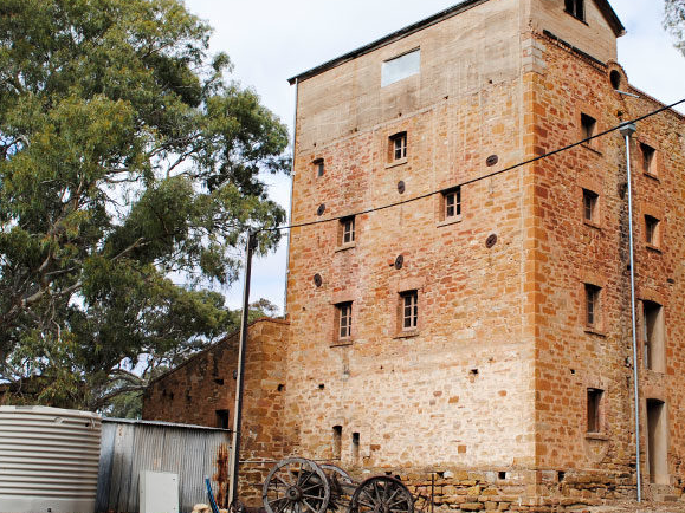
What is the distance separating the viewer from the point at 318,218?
22771 mm

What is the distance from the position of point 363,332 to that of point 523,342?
4736mm

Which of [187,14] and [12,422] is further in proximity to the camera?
[187,14]

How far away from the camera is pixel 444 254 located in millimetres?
19281

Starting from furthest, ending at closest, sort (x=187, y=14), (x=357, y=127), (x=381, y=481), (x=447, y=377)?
(x=187, y=14) → (x=357, y=127) → (x=447, y=377) → (x=381, y=481)

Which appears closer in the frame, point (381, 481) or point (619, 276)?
point (381, 481)

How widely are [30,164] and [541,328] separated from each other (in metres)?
12.4

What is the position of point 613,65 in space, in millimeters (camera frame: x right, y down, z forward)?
(6751, -4767, 21008)

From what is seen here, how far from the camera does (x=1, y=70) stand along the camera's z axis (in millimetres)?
23797

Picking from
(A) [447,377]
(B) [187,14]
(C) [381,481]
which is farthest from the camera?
(B) [187,14]

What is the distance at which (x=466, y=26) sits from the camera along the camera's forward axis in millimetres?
20200

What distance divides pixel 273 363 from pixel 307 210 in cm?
419

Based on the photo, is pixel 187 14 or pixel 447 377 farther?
pixel 187 14

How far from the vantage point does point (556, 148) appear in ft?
61.3

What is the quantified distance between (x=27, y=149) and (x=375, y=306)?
931 centimetres

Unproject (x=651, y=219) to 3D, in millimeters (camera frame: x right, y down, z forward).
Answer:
(7804, -946, 21188)

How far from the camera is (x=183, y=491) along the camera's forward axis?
1876cm

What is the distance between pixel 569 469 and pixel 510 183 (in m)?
6.14

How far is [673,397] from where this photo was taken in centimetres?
2026

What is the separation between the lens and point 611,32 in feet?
70.4

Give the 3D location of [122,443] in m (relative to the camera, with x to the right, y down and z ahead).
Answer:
(-4.57, 3.91, 18.12)

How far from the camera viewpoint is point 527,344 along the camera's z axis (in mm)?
17040

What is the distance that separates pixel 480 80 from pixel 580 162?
2954mm
